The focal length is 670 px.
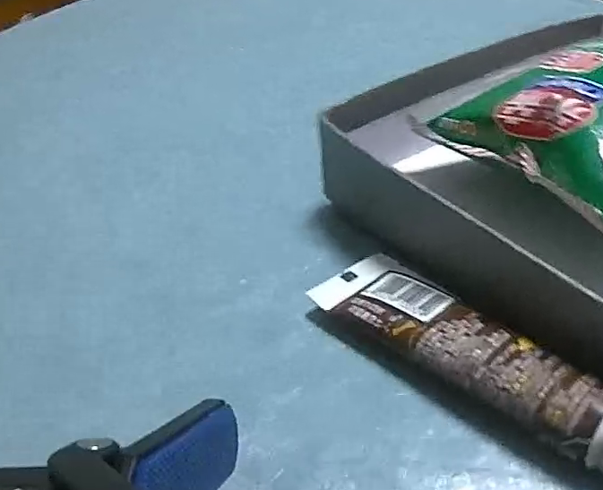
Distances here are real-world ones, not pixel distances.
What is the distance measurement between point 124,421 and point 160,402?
14mm

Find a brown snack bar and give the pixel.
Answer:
(497, 367)

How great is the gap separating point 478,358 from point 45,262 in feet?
0.618

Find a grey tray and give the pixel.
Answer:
[479, 224]

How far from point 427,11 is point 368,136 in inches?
8.93

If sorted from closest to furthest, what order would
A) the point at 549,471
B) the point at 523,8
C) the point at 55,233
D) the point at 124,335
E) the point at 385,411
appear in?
the point at 549,471, the point at 385,411, the point at 124,335, the point at 55,233, the point at 523,8

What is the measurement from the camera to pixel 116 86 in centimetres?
40.9

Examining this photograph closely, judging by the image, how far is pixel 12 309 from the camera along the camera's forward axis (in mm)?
253

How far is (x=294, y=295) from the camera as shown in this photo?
0.771 feet

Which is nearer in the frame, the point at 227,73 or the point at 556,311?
the point at 556,311

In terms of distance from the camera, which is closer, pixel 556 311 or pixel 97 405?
pixel 556 311

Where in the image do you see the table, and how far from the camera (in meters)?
[31,206], 0.311 meters

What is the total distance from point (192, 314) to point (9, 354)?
74 millimetres

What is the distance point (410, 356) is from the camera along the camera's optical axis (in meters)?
0.196

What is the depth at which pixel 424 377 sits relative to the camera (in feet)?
0.643

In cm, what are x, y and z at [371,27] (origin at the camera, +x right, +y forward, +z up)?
(4.3, 42.9, 14.7)

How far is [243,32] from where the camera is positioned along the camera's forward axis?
44.9 centimetres

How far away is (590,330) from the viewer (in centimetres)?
16.5

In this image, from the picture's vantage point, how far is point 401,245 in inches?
9.09

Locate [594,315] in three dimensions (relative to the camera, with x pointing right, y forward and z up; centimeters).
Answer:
(7.6, 16.0, -1.9)
